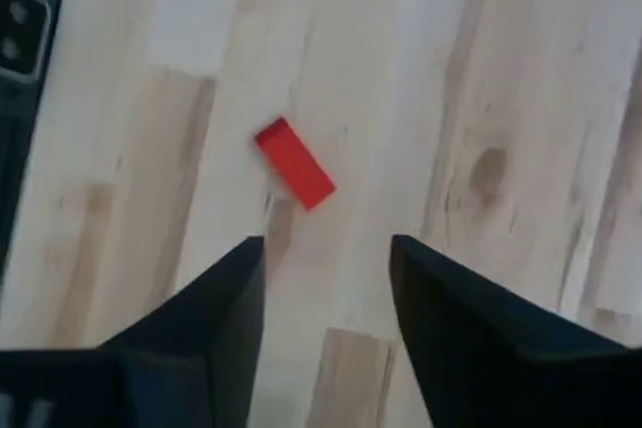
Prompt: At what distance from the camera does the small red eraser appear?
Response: 244 millimeters

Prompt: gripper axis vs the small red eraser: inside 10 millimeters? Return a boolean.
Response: false

